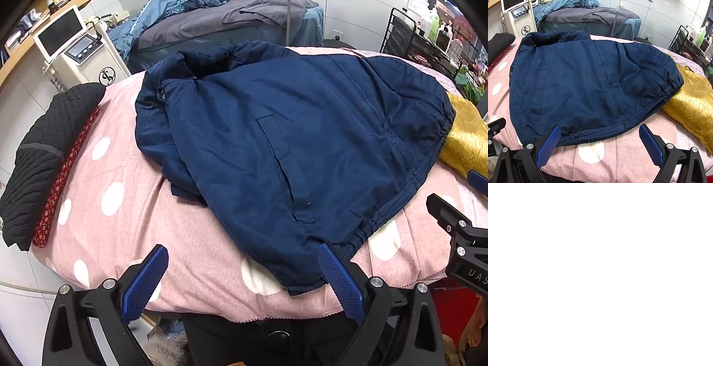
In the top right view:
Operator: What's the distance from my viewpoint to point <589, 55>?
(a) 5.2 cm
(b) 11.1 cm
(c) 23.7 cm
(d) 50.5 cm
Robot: c
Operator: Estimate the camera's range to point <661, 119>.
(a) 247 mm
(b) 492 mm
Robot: a
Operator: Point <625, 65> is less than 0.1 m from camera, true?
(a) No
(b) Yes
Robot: a
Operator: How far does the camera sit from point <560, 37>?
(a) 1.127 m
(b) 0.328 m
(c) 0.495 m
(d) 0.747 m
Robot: b
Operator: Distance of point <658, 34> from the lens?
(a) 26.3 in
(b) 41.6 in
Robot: b
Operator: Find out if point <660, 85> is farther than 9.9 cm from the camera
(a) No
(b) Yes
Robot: b
